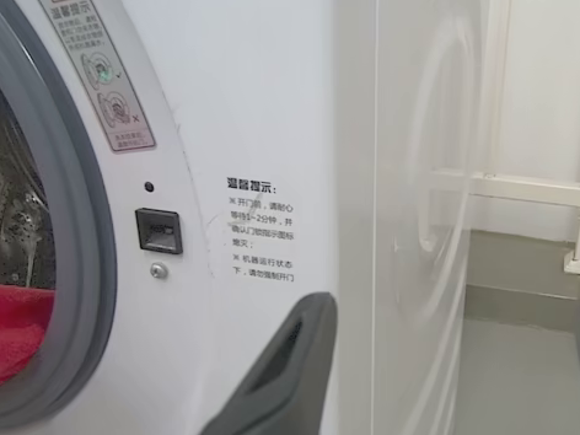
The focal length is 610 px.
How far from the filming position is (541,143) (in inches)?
47.87

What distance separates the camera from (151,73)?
0.30 meters

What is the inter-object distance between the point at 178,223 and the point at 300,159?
8.8 cm

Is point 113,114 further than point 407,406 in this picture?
No

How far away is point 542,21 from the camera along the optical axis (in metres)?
1.15

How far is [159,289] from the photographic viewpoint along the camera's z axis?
34.6cm

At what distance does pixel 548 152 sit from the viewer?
121.3 cm

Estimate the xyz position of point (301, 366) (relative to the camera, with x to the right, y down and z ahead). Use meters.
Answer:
(0.001, 0.022, 0.090)

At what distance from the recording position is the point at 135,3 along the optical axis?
0.897 ft

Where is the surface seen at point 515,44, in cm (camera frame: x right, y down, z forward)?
(44.9, -35.3, 118.3)

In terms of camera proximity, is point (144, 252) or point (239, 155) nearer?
point (239, 155)

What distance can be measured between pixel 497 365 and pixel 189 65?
0.89m

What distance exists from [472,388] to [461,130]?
0.56 meters

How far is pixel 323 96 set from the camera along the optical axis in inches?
9.94

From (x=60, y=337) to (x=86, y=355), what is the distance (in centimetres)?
1.8

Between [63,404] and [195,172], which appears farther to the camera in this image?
[63,404]

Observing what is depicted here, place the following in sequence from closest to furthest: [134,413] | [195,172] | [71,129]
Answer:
[195,172], [71,129], [134,413]

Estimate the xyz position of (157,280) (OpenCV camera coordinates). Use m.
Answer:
(-0.069, 0.035, 0.344)

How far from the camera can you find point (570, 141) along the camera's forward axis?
3.893ft

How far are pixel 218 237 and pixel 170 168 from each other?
4.7cm

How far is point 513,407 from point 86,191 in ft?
2.54

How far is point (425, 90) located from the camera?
15.36 inches

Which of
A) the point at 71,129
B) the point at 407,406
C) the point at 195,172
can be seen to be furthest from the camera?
the point at 407,406
